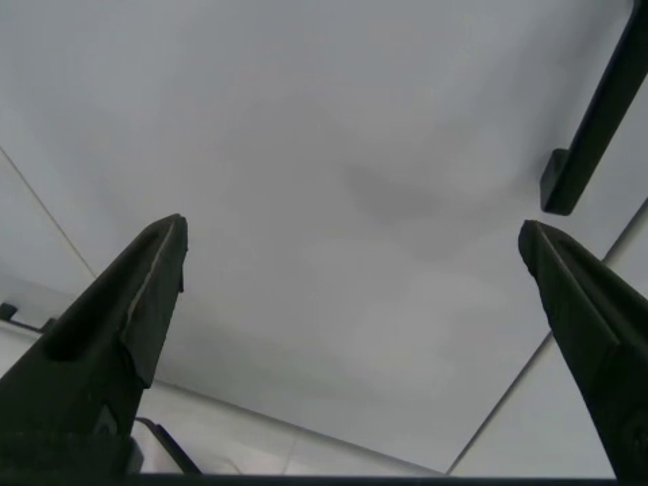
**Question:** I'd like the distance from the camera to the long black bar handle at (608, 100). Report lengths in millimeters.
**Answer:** Close to 148 millimeters.

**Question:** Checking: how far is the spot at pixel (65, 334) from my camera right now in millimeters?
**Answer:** Roughly 80 millimeters from the viewpoint.

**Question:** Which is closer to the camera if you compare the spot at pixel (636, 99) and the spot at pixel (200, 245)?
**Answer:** It looks like the spot at pixel (636, 99) is nearer.

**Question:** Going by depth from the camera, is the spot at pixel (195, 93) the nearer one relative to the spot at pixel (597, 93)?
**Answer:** No.

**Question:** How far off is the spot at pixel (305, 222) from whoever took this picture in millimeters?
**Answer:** The spot at pixel (305, 222) sits about 286 millimeters away.

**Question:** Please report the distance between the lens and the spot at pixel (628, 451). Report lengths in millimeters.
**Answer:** 82 millimeters from the camera.

